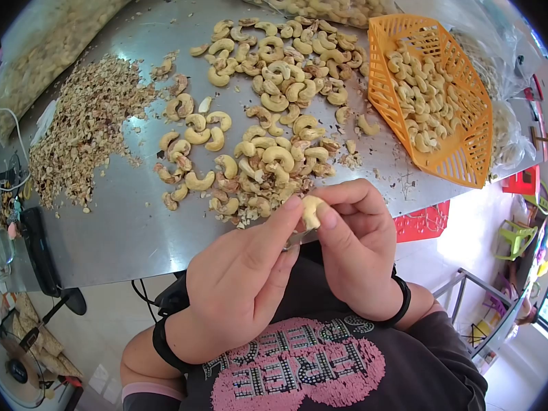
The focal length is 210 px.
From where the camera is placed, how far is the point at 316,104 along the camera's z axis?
20.7cm

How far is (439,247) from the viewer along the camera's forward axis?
1155 mm

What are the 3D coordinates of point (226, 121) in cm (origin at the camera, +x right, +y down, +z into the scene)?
(-4.7, -8.5, 19.6)

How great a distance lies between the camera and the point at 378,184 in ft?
0.750

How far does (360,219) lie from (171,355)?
218 mm

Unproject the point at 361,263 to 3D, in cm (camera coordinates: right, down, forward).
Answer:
(5.8, 3.7, 12.6)

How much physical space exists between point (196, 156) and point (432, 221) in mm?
618

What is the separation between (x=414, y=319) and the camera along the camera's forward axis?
0.193 m

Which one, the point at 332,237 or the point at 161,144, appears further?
the point at 161,144

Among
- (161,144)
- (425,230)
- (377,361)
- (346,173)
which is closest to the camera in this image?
(377,361)

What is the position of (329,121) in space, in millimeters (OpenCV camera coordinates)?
(60, -91, 210)

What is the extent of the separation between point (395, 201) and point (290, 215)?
0.190 m

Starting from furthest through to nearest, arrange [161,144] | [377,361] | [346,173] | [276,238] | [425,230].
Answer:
[425,230] → [346,173] → [161,144] → [377,361] → [276,238]

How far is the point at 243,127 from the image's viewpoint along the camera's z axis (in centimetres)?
20.4

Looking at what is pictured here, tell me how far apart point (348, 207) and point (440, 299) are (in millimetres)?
1753

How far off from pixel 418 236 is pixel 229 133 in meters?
0.570

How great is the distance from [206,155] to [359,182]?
149 mm

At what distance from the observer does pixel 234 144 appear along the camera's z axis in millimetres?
203

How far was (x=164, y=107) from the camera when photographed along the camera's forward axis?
0.190 metres

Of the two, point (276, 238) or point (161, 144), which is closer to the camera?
point (276, 238)

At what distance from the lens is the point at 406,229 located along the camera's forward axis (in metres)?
0.485

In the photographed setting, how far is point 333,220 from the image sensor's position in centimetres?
12.6
